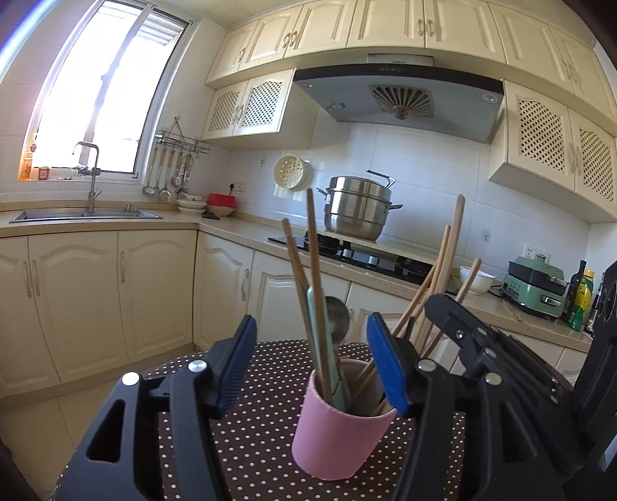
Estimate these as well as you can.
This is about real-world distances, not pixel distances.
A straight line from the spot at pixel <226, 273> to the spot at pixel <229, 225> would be 0.31 m long.
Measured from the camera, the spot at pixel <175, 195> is 1.45 m away.
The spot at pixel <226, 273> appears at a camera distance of 1.01 m.
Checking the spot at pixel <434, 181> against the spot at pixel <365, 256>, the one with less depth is the spot at pixel <365, 256>.
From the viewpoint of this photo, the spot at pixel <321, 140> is 1.38 m away.
